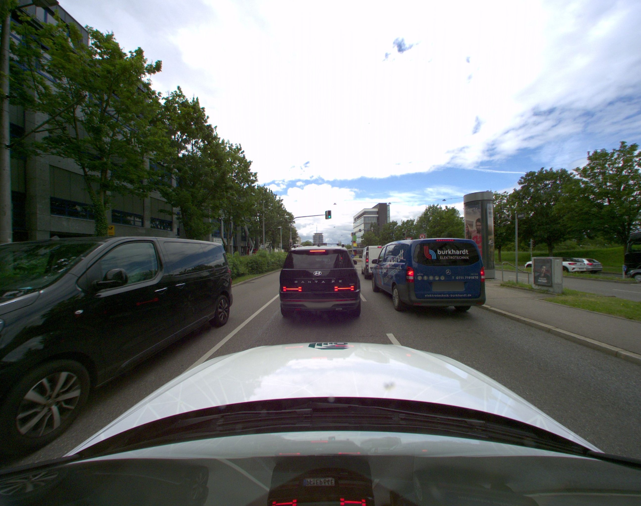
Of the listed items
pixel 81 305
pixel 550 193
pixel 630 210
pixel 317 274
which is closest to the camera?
pixel 81 305

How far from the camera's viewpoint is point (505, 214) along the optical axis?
31.8 m

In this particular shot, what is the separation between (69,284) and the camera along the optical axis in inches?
109

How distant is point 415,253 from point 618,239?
101 ft

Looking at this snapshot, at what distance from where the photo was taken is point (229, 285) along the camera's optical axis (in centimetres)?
563

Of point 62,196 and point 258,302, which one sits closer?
point 258,302

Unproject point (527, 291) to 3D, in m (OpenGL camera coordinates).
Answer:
(6.97, -1.35, -8.24)

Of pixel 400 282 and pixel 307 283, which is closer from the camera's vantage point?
pixel 307 283

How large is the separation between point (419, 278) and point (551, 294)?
534 centimetres

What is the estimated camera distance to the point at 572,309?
18.8ft

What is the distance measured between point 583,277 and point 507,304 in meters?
18.3

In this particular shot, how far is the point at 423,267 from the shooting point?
549 cm

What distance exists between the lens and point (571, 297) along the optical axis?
272 inches

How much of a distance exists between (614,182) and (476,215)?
60.3ft

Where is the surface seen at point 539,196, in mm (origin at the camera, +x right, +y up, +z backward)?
(28270, 7137, -31625)

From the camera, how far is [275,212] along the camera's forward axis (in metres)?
46.9

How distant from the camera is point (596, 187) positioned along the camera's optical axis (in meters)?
21.6

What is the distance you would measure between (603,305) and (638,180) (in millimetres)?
24034

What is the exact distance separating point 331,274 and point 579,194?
30.6 m

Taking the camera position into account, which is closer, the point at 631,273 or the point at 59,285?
the point at 59,285

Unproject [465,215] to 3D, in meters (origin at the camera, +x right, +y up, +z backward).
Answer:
(8.21, 2.10, -14.04)

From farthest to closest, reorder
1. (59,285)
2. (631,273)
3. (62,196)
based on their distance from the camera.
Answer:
(631,273) > (62,196) > (59,285)

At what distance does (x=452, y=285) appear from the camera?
18.1ft
